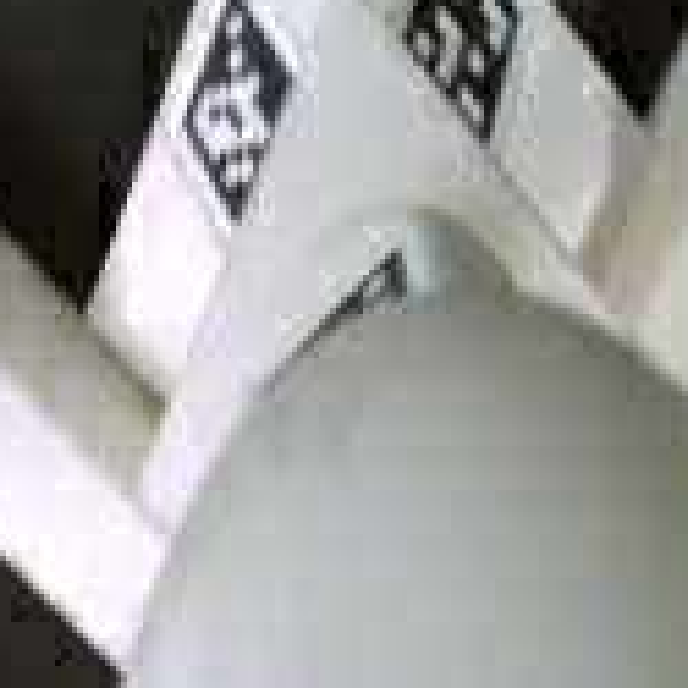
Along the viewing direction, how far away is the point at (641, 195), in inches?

~7.1 inches

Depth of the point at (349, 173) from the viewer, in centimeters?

~12.4 centimeters

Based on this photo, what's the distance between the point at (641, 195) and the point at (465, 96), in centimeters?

~4.2 centimeters

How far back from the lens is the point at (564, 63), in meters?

~0.173 meters

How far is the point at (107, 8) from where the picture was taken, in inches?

~7.1 inches

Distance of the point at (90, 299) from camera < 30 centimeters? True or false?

true

